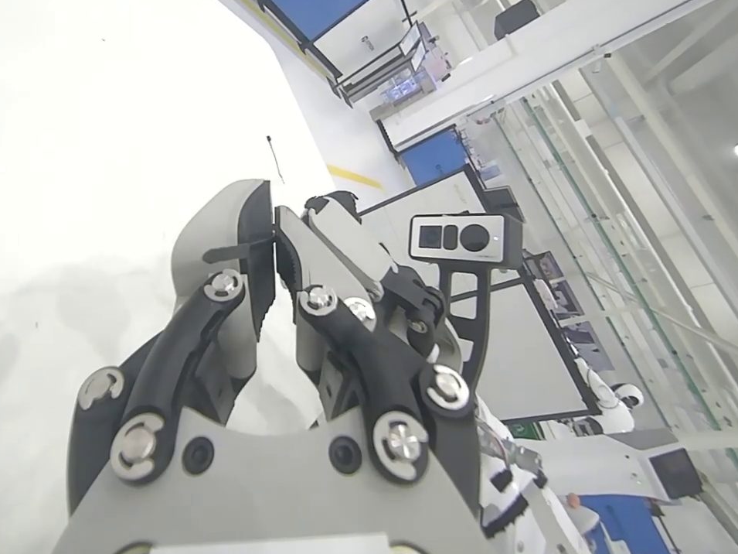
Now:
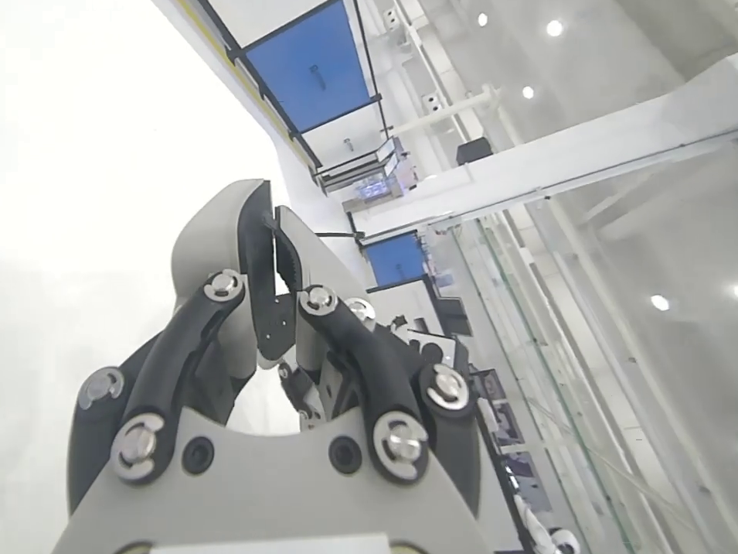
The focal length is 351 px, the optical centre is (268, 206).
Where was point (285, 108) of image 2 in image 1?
[290, 16]
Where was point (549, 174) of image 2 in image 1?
[607, 27]
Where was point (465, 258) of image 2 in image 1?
[512, 144]
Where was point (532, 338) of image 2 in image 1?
[591, 214]
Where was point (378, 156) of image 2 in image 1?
[402, 49]
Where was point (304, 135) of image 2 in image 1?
[316, 43]
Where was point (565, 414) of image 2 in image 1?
[628, 282]
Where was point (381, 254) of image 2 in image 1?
[418, 157]
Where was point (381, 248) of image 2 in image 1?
[417, 151]
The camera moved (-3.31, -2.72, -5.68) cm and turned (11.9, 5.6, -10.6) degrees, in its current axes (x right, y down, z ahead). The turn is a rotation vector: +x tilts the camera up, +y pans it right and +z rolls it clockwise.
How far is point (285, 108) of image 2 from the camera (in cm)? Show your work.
Match in image 1: (290, 16)
Lens distortion: small
Without the rotation = (290, 16) rotated by (-11.9, -5.6, 10.6) degrees = (281, 106)
Shift in x = 281 - 285 = -4 px, too small to triangulate
Depth by eye ≈ 319.9 cm
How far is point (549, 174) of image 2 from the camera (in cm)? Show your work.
Match in image 1: (607, 27)
Lens distortion: too large to triangulate
Depth by eye ≈ 286.9 cm
